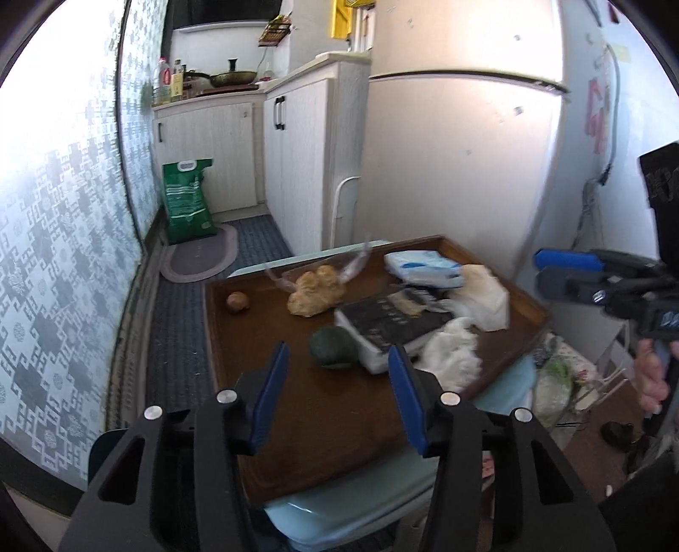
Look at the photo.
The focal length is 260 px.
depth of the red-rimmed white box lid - no red-rimmed white box lid in view
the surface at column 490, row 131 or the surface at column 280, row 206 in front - the surface at column 490, row 131
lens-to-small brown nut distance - 0.20 meters
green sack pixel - column 187, row 199
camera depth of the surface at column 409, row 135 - 0.37 meters
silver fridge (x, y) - column 458, row 161
